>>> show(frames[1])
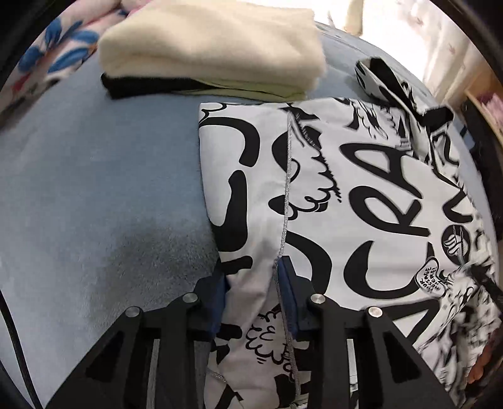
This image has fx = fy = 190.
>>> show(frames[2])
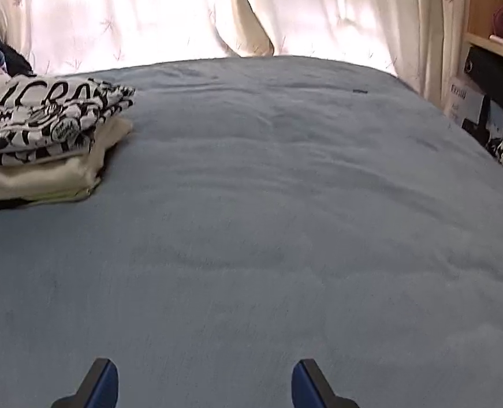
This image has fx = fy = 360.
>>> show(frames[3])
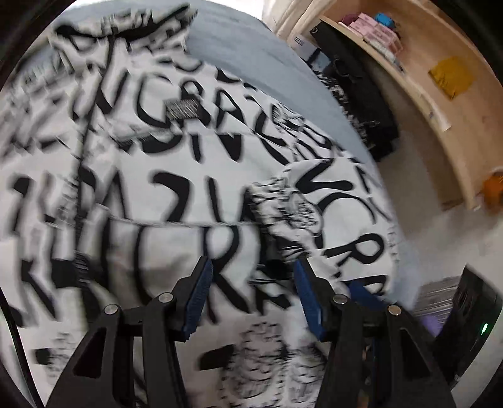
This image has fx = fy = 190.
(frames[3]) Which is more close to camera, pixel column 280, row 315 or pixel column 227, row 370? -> pixel column 227, row 370
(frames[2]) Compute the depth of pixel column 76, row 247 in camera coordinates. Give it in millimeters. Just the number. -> 410
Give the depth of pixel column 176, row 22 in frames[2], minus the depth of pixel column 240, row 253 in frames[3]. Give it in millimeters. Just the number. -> 1020
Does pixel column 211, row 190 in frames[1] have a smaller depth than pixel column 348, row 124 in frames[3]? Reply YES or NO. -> YES
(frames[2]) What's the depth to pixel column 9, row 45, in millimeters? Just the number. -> 1099
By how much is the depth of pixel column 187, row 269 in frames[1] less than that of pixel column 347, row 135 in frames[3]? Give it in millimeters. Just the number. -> 300
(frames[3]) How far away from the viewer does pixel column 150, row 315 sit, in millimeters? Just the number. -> 61
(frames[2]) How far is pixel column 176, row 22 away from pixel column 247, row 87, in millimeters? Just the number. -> 521
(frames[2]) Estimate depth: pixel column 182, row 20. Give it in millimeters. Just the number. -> 1189
